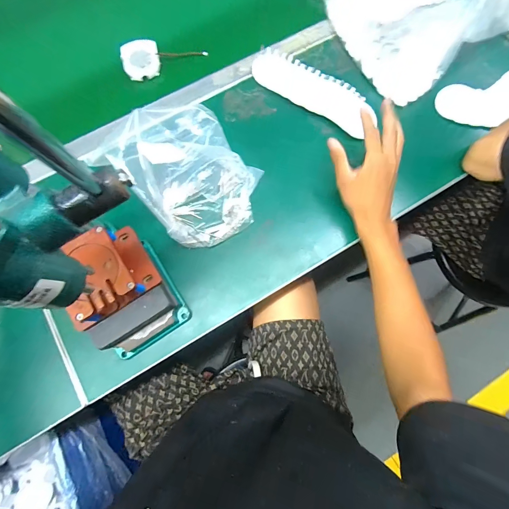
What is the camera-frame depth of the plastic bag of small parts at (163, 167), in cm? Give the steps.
Edge pixels: (127, 117), (250, 224)
Real size parallel to the image plane ≈ 24.4 cm
Apparent size = √((250 − 127)² + (224 − 117)²) = 163 px
Focal length ≈ 280 px
Depth = focal length × real size / apparent size = 280 × 24.4 / 163 = 41.9 cm
